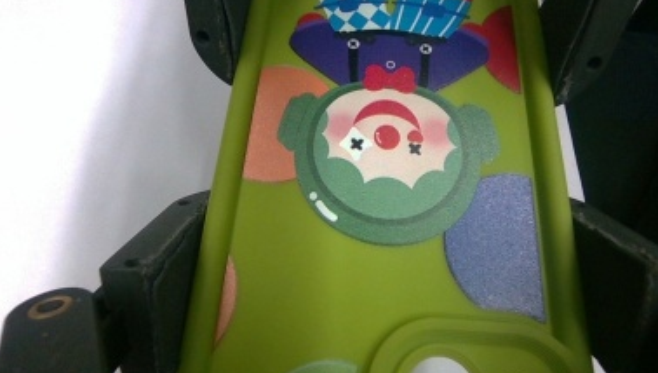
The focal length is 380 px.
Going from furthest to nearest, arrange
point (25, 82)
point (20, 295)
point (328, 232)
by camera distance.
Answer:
point (25, 82)
point (20, 295)
point (328, 232)

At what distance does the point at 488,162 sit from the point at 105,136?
0.159 metres

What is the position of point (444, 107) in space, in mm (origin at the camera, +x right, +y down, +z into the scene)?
(22, -15, 72)

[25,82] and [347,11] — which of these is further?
[25,82]

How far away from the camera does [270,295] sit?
62 mm

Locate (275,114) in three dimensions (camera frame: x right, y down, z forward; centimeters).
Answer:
(-1.0, -1.4, 7.3)

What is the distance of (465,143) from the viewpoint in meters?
0.070

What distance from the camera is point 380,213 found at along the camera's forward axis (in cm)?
6.6

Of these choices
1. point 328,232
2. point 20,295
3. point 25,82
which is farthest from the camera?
point 25,82

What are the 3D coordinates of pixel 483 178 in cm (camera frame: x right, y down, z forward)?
(2.8, -0.1, 6.8)

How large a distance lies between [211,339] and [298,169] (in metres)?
0.031

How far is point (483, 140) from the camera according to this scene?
0.070 m

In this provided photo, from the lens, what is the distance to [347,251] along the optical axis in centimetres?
6.4

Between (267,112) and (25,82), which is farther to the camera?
(25,82)

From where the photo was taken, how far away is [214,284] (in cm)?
6.1

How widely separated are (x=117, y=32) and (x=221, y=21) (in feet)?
0.447

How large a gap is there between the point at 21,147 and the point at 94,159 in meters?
0.032

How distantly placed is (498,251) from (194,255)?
5.2cm

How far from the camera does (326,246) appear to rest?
0.064 m

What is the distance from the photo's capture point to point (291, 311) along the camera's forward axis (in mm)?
61

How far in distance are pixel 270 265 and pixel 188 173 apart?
11.0 cm

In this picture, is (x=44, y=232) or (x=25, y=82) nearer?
(x=44, y=232)

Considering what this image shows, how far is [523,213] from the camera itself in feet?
0.215
